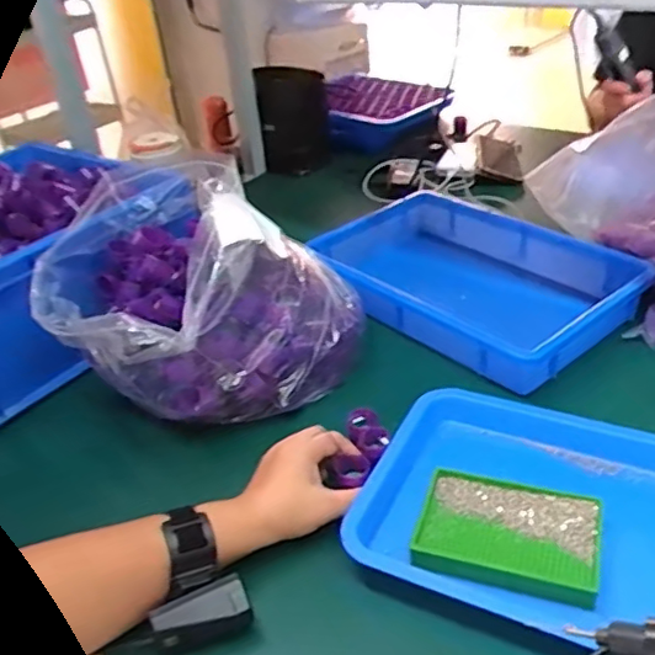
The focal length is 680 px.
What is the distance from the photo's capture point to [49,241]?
69.7 cm

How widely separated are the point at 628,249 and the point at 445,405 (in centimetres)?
34.1

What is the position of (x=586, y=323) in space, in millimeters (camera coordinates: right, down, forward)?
(270, -4, 709)

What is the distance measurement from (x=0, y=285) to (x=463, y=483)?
47.0 cm

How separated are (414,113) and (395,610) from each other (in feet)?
3.30

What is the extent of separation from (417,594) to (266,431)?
257mm

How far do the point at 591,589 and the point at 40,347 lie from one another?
55.4cm

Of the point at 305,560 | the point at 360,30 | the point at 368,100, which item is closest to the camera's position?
the point at 305,560

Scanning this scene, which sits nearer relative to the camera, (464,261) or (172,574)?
(172,574)

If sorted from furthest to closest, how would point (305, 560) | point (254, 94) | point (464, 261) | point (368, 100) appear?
point (368, 100)
point (254, 94)
point (464, 261)
point (305, 560)

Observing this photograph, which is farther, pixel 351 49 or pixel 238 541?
pixel 351 49

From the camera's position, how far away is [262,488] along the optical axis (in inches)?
21.87

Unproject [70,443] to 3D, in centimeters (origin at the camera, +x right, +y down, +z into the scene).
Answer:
(-27.3, 12.4, 72.6)

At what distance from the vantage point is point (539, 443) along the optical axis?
634 mm

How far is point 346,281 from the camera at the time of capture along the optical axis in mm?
802

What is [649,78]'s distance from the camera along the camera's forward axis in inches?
43.58

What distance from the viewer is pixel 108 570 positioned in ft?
1.61

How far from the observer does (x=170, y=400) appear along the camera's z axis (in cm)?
64.0

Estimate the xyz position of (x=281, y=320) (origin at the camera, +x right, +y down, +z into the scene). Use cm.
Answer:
(-4.5, -0.7, 65.8)

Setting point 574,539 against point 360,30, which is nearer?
point 574,539

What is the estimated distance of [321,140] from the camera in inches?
50.87

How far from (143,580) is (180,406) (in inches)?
7.49

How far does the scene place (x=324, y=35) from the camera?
2.18 meters
